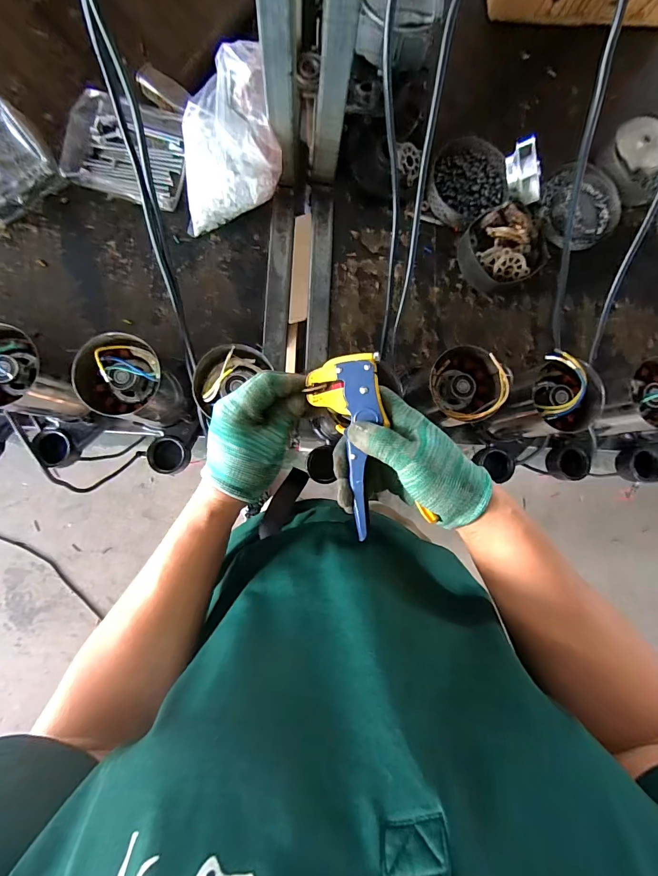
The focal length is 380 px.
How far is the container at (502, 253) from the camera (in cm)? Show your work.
Endpoints: (460, 272), (541, 227)
Actual size ≈ 14.6 cm
Size in pixels = sqrt((541 - 460)^2 + (272 - 227)^2) = 93 px
Distance from the camera = focal length * actual size / size in pixels = 380 * 14.6 / 93 = 59.7 cm
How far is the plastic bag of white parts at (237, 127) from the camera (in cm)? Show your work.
Endpoints: (223, 43), (234, 220)
Actual size ≈ 24.9 cm
Size in pixels = sqrt((234 - 223)^2 + (220 - 43)^2) = 177 px
Distance from the camera = focal length * actual size / size in pixels = 380 * 24.9 / 177 = 53.5 cm
